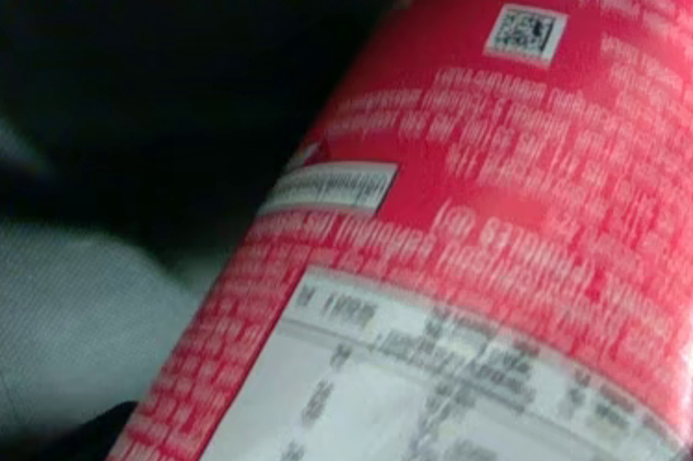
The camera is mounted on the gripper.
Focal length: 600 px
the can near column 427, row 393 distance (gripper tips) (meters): 0.04
